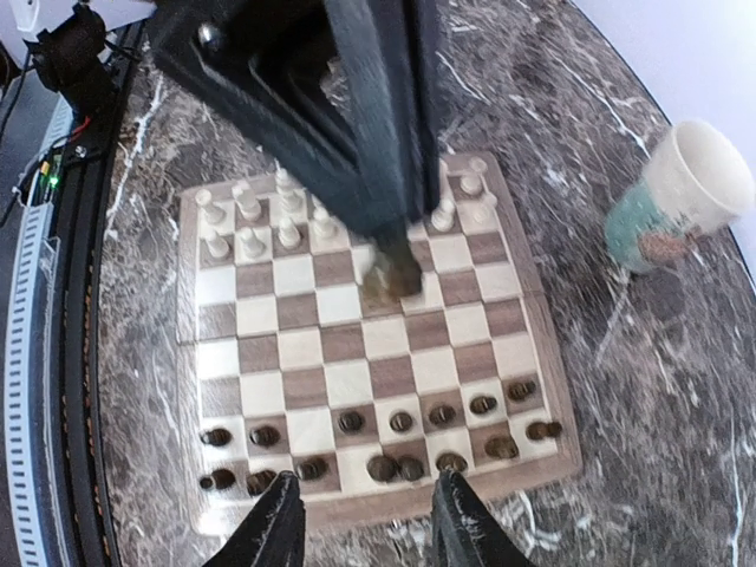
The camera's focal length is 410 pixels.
1. how should u move the fingers to reach the cup at [693, 188] (side, height, depth)
(A) 23.0 cm right, 5.5 cm up and 16.3 cm forward
(B) 23.0 cm left, 5.5 cm up and 16.3 cm forward
(C) 23.0 cm left, 5.5 cm down and 16.3 cm forward
(D) 23.0 cm right, 5.5 cm down and 16.3 cm forward
(A) 23.0 cm right, 5.5 cm up and 16.3 cm forward
2. Say the depth of the dark pawn at [382, 467].
(A) 24.8 cm
(B) 48.7 cm
(A) 24.8 cm
3. Quick one: depth of the board at [285, 349]?
(A) 13.8 cm
(B) 57.3 cm
(C) 6.8 cm
(D) 28.2 cm
(D) 28.2 cm
4. I'm aiming for the board at [285, 349]: left or right from here?
(A) left
(B) right
(A) left
